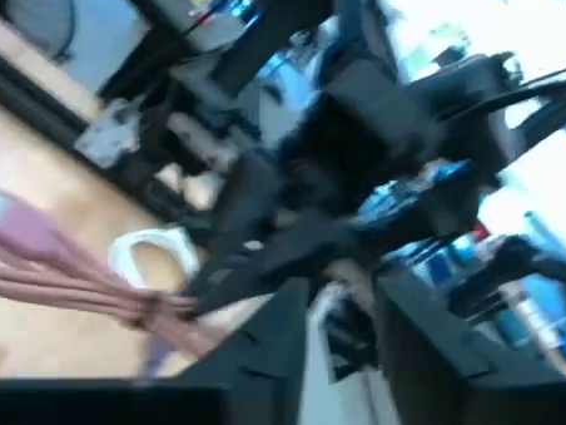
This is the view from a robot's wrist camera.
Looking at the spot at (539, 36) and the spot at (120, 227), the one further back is the spot at (539, 36).
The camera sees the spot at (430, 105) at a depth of 23.8 cm.
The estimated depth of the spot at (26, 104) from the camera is 52.8 cm.
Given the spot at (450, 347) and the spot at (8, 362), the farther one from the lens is the spot at (8, 362).
